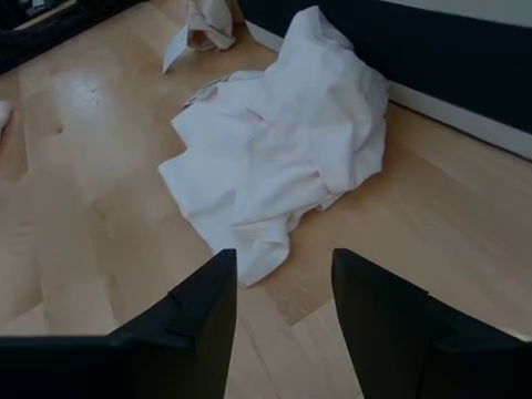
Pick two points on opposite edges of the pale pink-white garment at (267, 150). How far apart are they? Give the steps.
Actual size ≈ 14.4 cm
Edges: (190, 223), (363, 61)
Size in pixels = √((363 - 190)² + (223 - 61)²) = 237 px
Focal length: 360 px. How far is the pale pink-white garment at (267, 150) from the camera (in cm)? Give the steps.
Distance from the camera = focal length · actual size / size in pixels = 360 · 14.4 / 237 = 21.9 cm
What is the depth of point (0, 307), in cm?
24.5
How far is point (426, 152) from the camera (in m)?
0.23
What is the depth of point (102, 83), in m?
0.41
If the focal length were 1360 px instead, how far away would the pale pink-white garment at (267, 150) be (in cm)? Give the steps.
Distance from the camera = focal length · actual size / size in pixels = 1360 · 14.4 / 237 = 82.6 cm
